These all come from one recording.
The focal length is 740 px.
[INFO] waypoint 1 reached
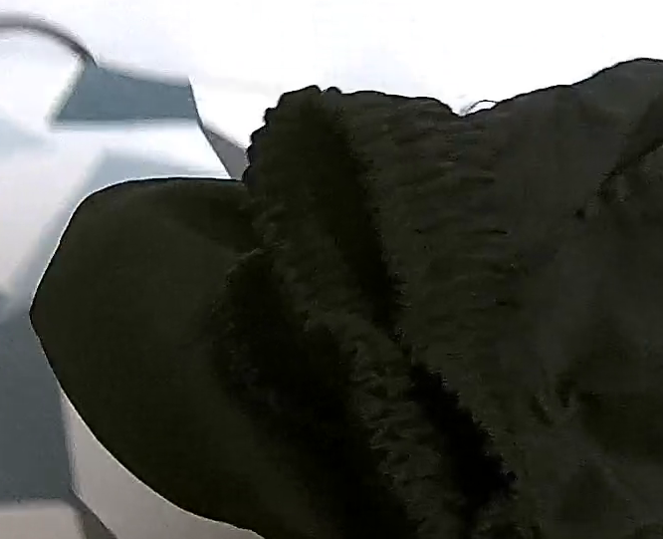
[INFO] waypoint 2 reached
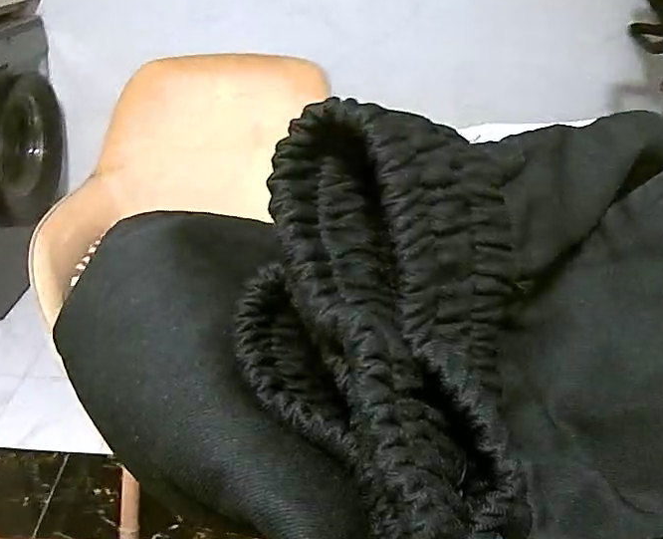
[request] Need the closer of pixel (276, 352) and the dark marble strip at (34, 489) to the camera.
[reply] Going with pixel (276, 352).
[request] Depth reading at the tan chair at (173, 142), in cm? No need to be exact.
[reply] I'd say 127 cm.
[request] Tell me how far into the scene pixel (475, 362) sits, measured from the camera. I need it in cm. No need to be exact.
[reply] Somewhere near 14 cm.
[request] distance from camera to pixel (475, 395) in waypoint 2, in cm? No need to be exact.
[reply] Somewhere near 13 cm.
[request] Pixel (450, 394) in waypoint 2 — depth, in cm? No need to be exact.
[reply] It's 13 cm away.
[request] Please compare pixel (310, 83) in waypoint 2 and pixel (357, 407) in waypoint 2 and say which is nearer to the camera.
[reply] I'd say pixel (357, 407) in waypoint 2.
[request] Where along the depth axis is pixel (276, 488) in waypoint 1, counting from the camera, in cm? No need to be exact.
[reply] Estimated at 13 cm.
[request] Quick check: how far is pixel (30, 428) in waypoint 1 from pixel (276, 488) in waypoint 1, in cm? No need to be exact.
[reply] Estimated: 22 cm.
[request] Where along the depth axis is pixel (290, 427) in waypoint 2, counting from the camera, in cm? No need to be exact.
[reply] It's 14 cm away.
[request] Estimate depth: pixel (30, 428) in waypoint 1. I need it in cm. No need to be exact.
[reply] 31 cm from the camera.
